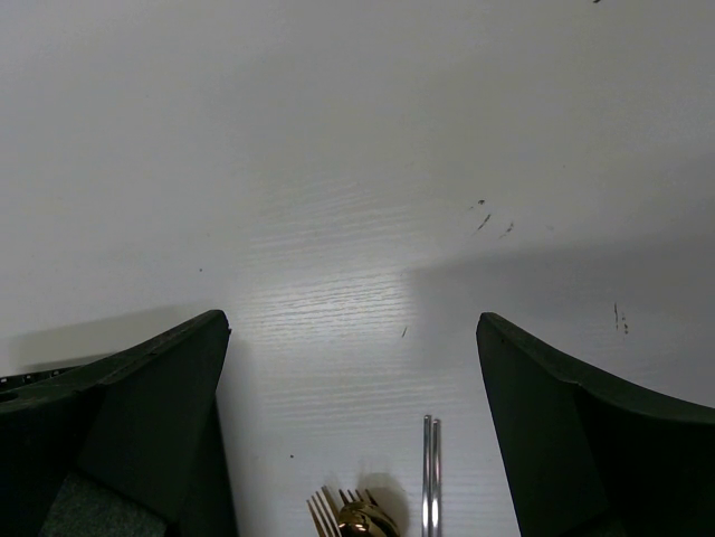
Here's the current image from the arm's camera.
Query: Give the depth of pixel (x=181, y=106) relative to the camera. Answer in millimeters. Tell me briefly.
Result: Depth: 322 mm.
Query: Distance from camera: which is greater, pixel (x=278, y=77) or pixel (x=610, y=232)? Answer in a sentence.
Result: Pixel (x=278, y=77) is further.
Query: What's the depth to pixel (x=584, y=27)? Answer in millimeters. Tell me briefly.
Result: Around 236 mm.
